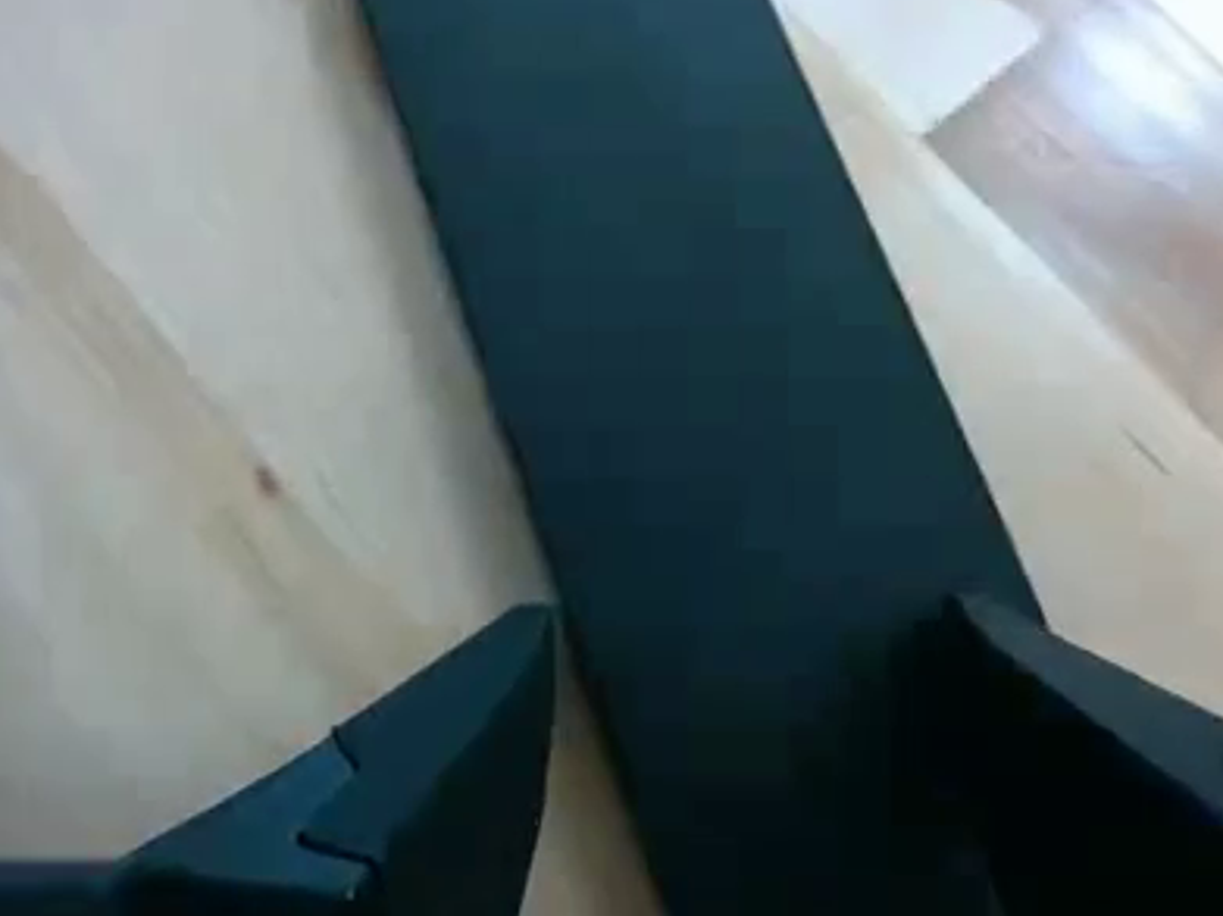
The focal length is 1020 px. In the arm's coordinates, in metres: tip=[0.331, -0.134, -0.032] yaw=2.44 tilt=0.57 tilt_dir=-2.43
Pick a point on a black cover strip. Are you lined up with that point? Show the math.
Black cover strip: pixel (767, 520)
Going straight down, the gripper lands at: (788, 655)
Error right in the image ≈ -0.003 m
Error up in the image ≈ 0.014 m
Image right, in the arm's axes = (cos(yaw), sin(yaw)) = (cos(2.44), sin(2.44)) = (-0.764, 0.645)
Image up, in the arm's axes = (-sin(yaw), cos(yaw)) = (-0.645, -0.764)
Move = error right * image right + error up * image up = -0.003 * (-0.764, 0.645) + 0.014 * (-0.645, -0.764) = (-0.007, -0.013) m
Goal = tip + move = (0.331, -0.134) + (-0.007, -0.013) = (0.324, -0.147) m
Distance to move = sqrt((-0.007)^2 + (-0.013)^2) = 0.015 m
Lined up (within 0.02 m)? 0.015 < 0.02, so yes
